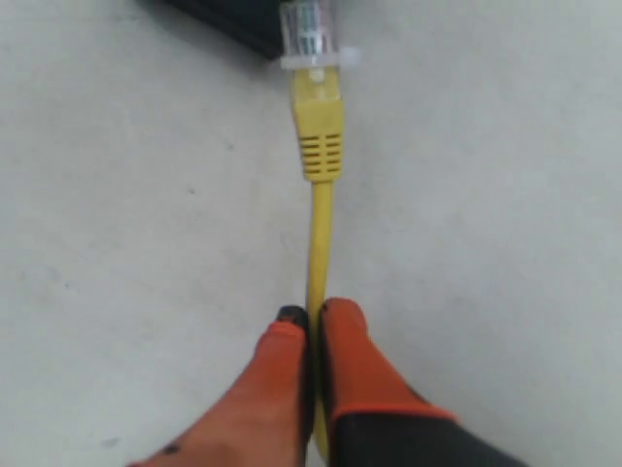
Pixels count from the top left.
Estimate, in the real 3D scene, the distance from the spot at pixel (427, 449) to the spot at pixel (189, 158). 10.6 cm.
Depth estimate for the spot at pixel (320, 264), please. 11.7 cm.
How far from the spot at pixel (320, 264) is the spot at pixel (383, 79)? 6.7 cm.
